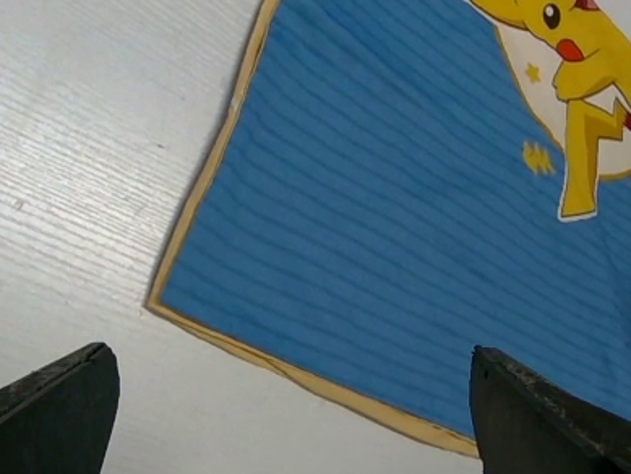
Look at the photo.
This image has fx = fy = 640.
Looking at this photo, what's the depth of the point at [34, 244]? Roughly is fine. Roughly 29 centimetres
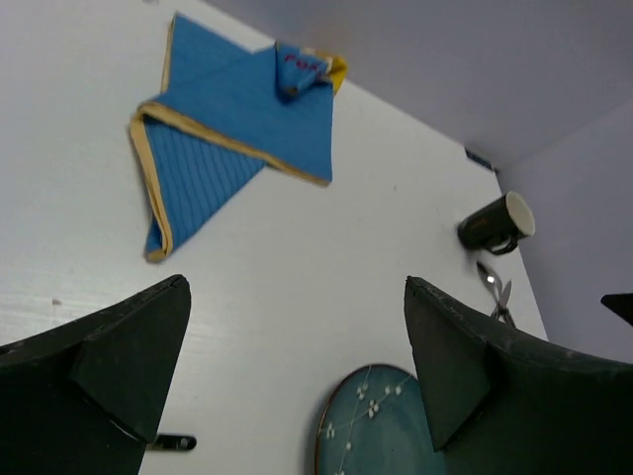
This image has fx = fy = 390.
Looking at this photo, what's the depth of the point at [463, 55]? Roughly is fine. Roughly 70 centimetres
